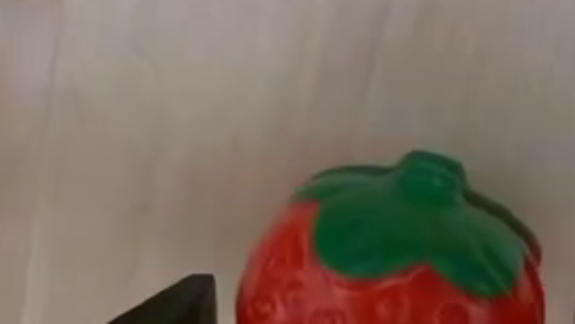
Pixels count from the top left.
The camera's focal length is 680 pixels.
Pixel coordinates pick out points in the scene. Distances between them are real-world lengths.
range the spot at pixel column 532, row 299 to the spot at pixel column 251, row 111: 2.1 inches
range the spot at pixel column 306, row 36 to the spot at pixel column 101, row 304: 2.4 inches
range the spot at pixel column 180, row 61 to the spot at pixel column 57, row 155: 1.1 inches
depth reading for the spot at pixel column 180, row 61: 4.4 inches
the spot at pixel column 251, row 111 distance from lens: 4.4 inches
